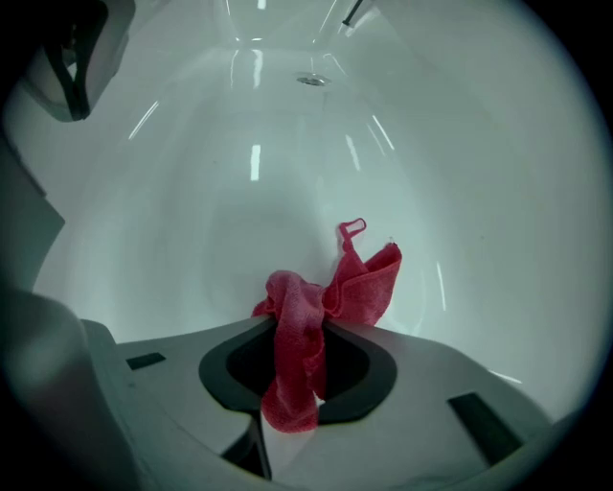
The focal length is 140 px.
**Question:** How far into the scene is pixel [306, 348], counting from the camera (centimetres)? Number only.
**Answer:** 8

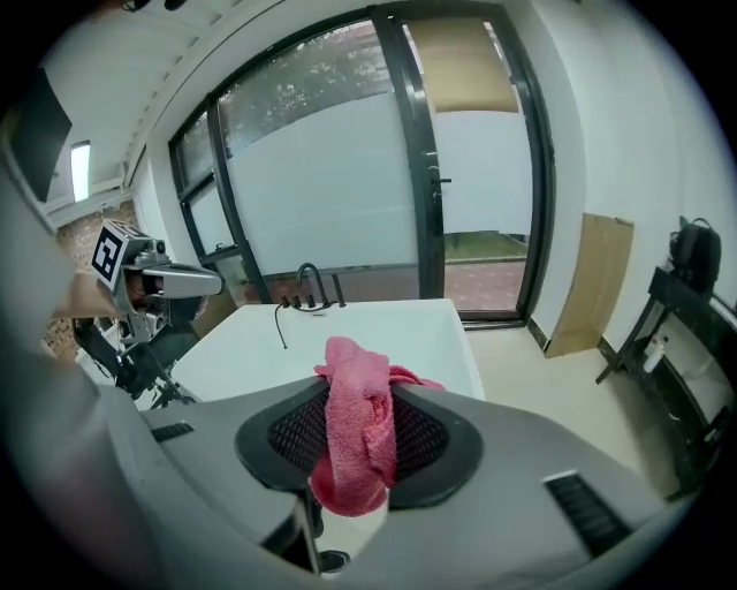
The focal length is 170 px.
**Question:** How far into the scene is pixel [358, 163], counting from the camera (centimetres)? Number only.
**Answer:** 92

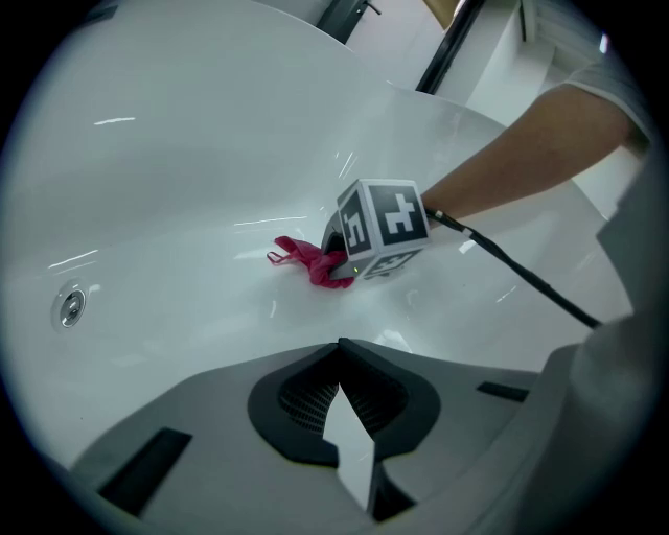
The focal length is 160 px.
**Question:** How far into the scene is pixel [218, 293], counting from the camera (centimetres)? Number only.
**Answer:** 21

